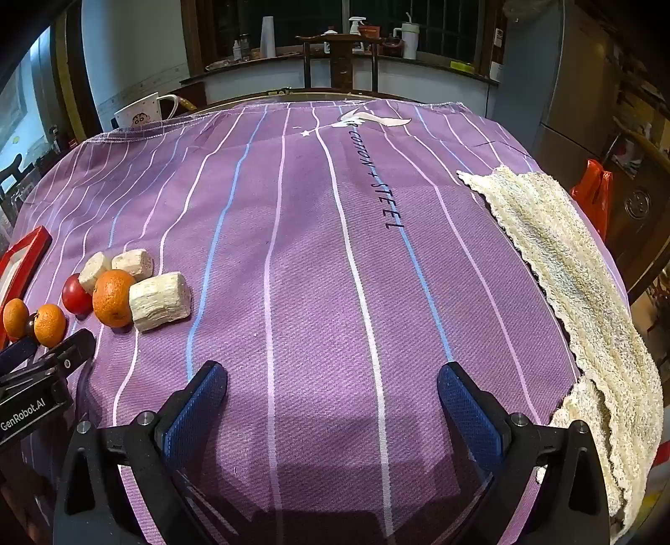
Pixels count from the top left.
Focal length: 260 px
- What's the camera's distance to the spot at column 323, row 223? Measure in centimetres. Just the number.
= 16.2
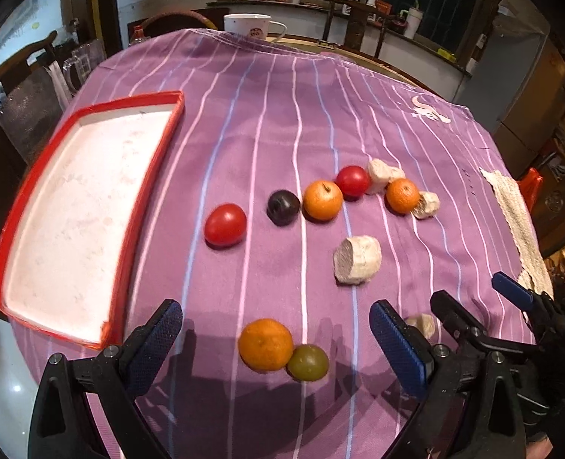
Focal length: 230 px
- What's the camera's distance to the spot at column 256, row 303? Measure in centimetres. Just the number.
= 15.6
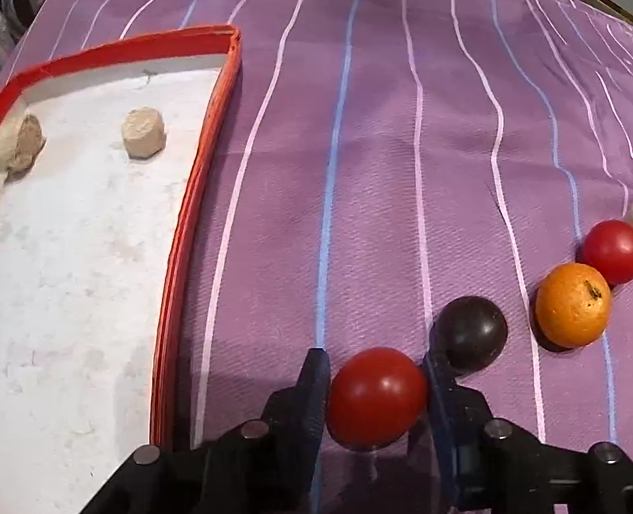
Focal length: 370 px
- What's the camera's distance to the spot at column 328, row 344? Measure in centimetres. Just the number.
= 12.9
